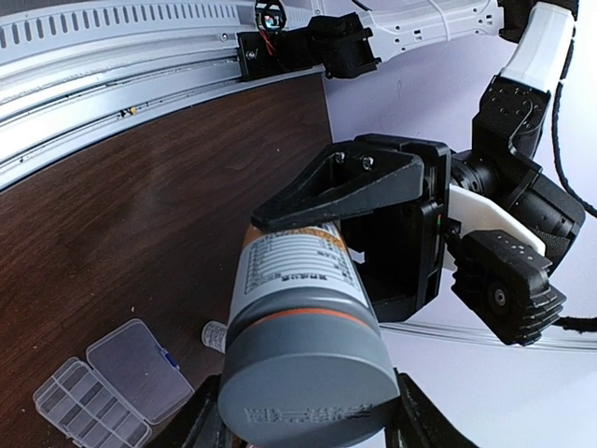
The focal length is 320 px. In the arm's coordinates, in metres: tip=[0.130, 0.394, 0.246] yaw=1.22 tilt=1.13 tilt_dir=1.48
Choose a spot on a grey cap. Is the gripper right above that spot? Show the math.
Grey cap: at (310, 380)
Spot straight below the gripper: (49, 272)
Error right in the picture ≈ -0.018 m (as if seen from straight overhead; perspective puts the point's pixel right of the landing spot)
Error up in the picture ≈ 0.020 m (as if seen from straight overhead; perspective puts the point's pixel below the landing spot)
Picture right, in the arm's axes = (cos(yaw), sin(yaw)) = (cos(1.22), sin(1.22)) = (0.344, 0.939)
Picture up, in the arm's axes = (-sin(yaw), cos(yaw)) = (-0.939, 0.344)
Move = error right × picture right + error up × picture up = -0.018 × (0.344, 0.939) + 0.020 × (-0.939, 0.344) = (-0.025, -0.010) m
Target = tip + move = (0.130, 0.394) + (-0.025, -0.010) = (0.105, 0.384) m
Distance to move = √((-0.025)² + (-0.010)²) = 0.027 m
Lined up (within 0.02 m)? 0.027 ≥ 0.02, so no
